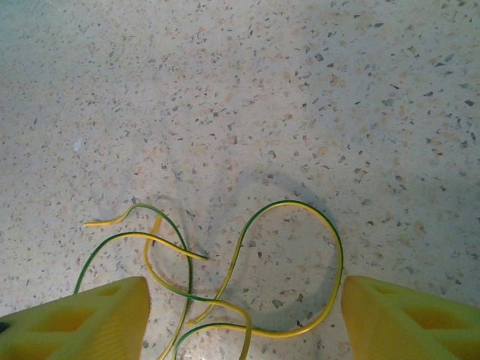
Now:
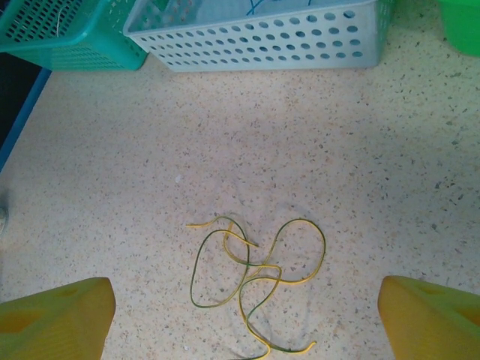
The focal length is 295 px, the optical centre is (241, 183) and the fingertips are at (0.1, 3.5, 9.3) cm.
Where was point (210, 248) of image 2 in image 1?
[125, 263]
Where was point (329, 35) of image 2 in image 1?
out of view
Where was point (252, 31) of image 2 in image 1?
out of view
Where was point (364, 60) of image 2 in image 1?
out of view
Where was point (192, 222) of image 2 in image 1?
[97, 217]
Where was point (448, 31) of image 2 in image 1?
out of view
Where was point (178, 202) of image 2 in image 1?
[77, 183]
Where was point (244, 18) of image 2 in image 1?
out of view
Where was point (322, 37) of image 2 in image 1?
out of view
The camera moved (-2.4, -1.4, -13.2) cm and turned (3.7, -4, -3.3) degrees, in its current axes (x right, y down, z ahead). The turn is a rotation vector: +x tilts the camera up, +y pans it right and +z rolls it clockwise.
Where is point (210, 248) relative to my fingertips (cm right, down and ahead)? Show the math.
In image 1: (125, 263)
Lens distortion: small
With the camera's turn undone = (125, 263) rotated by (-3.7, 4, 3.3) degrees = (141, 275)
Shift in x = 141 - 210 = -69 px
Pixels from centre = 141 - 241 = -100 px
Depth = (focal length × move right - pixels from centre × move ahead) / shift = (295 × (-2.4) - (-100) × (-13.2)) / (-69) = (-708 - 1320) / (-69) = -2028 / (-69) = 29.4 cm
Right of the camera = (x - centre x) × depth / focal length = (210 - 241) × 29.4 / 295 = -3.1 cm
Down from the camera = (y - centre y) × depth / focal length = (248 - 183) × 29.4 / 295 = 6.5 cm
From the fingertips = (right, down, depth) - fingertips = (-3.1, 6.5, 29.4) - (0.1, 3.5, 9.3) = (-3.2, 3.0, 20.1) cm
Between the fingers? no
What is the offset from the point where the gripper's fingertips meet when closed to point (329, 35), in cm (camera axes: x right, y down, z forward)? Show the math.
In image 1: out of view, so can't triangulate
Depth by eye ≈ 24.7 cm
Right of the camera ≈ 7.5 cm
Down from the camera ≈ -12.5 cm
From the fingertips = (right, down, depth) - fingertips = (7.5, -12.5, 24.7) - (0.1, 3.5, 9.3) = (7.4, -16.0, 15.4) cm
Between the fingers? no
